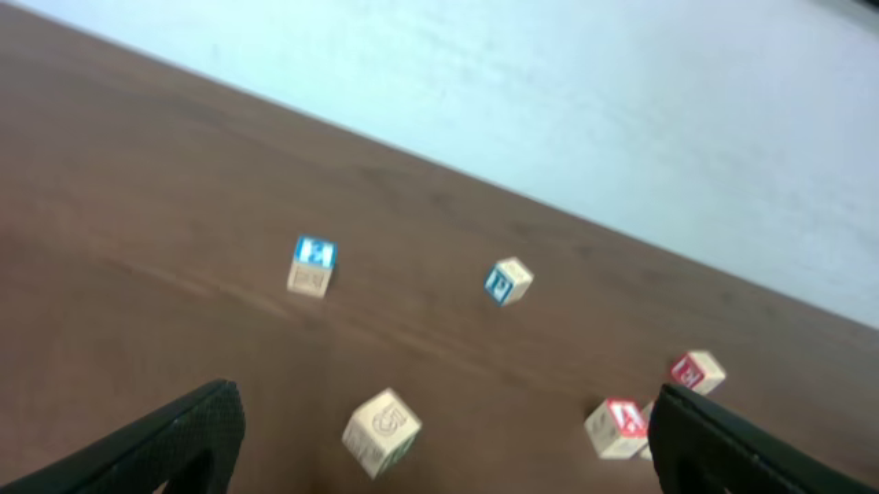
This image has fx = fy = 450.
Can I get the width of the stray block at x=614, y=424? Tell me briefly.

Close to 1.6 inches.

